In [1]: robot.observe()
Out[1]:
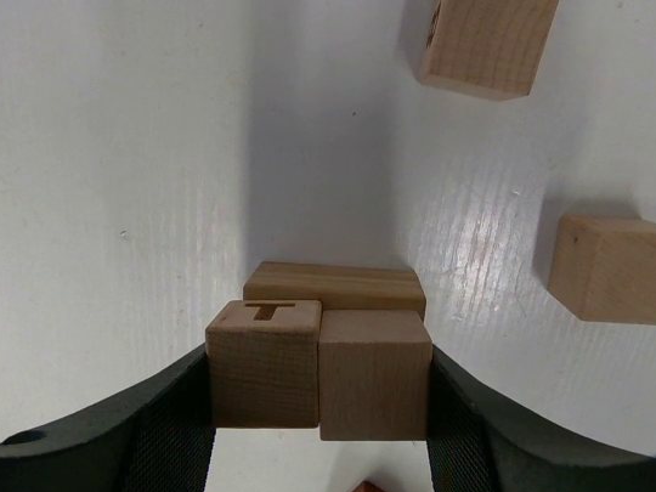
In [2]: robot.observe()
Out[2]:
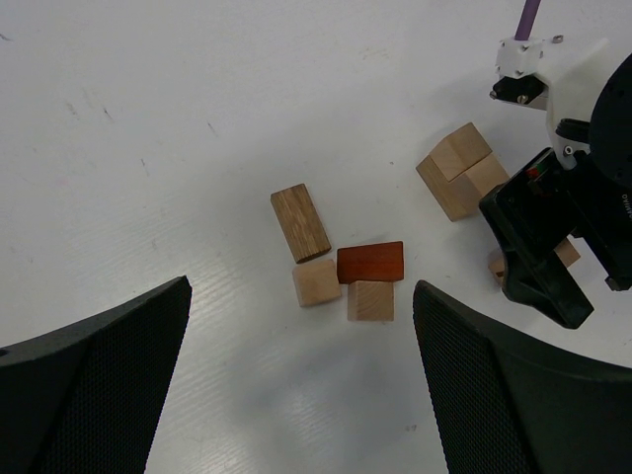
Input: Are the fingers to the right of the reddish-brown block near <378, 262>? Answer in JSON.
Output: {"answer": false}
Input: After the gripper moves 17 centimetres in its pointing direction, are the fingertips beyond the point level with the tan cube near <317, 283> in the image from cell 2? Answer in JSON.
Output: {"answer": true}
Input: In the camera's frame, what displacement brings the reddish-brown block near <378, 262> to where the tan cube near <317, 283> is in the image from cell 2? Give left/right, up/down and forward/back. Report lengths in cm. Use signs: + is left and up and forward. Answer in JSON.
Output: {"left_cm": 4.7, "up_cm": -1.6, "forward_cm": -1.1}
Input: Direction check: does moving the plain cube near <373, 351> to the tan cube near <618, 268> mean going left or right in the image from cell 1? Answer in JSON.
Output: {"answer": "right"}
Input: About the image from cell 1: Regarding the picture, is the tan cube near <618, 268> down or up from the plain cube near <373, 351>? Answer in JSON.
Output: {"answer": "up"}
